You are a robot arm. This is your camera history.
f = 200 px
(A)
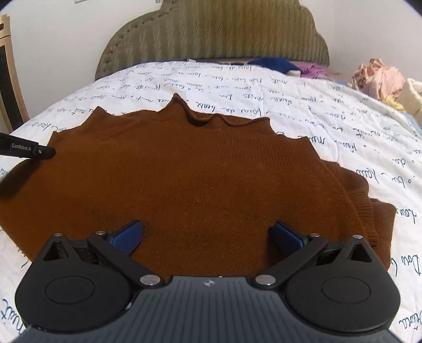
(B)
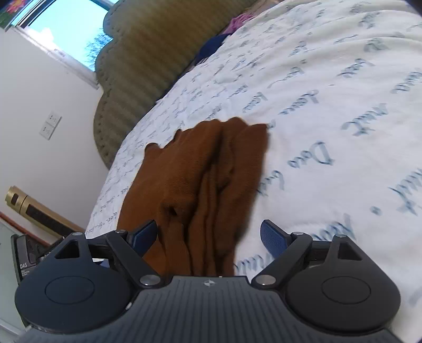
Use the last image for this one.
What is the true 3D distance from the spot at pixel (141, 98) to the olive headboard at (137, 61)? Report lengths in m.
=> approximately 0.262 m
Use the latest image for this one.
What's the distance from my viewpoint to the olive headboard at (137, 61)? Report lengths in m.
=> approximately 1.052 m
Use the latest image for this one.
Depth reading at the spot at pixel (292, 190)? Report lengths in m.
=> approximately 0.138 m
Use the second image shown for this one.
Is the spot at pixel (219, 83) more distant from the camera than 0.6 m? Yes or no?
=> no
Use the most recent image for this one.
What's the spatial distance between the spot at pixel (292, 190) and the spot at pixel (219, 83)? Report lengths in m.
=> approximately 0.319 m
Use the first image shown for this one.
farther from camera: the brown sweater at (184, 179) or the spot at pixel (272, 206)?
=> the brown sweater at (184, 179)
